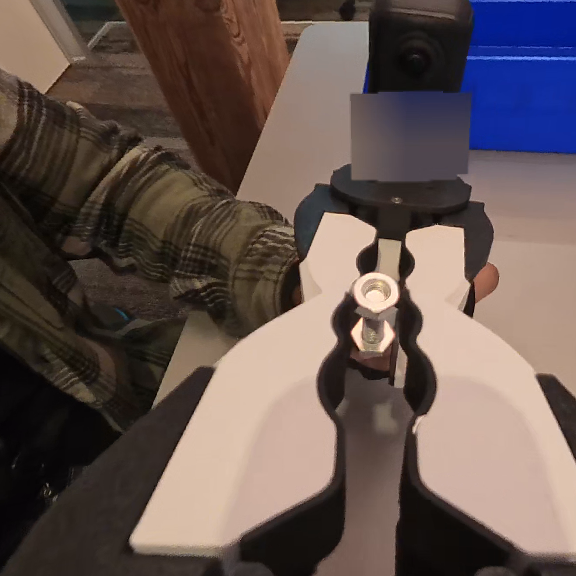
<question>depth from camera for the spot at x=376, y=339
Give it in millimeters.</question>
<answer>156mm</answer>
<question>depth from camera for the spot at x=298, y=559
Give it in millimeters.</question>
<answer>68mm</answer>
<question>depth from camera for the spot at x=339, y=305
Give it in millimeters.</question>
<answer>116mm</answer>
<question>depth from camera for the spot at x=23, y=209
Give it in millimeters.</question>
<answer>421mm</answer>
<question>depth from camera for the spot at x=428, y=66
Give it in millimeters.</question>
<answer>213mm</answer>
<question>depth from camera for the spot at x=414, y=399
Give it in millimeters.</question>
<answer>101mm</answer>
